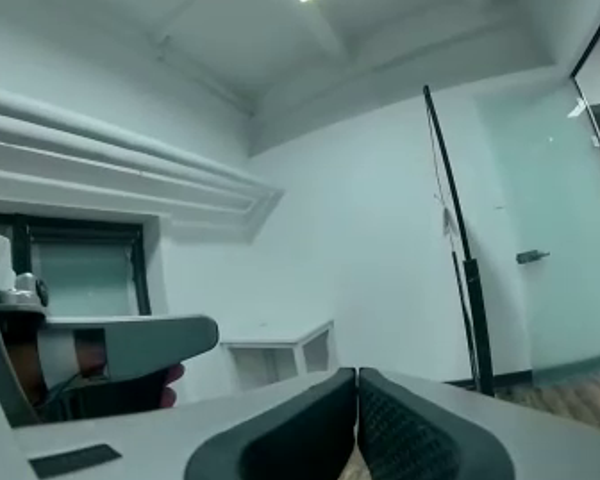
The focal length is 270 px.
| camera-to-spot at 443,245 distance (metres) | 1.90 |
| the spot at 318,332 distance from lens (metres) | 2.15 |
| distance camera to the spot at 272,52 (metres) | 2.46 |
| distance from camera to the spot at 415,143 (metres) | 2.04 |
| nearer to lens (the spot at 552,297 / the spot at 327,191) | spot at 552,297 |
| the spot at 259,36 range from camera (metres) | 2.24 |
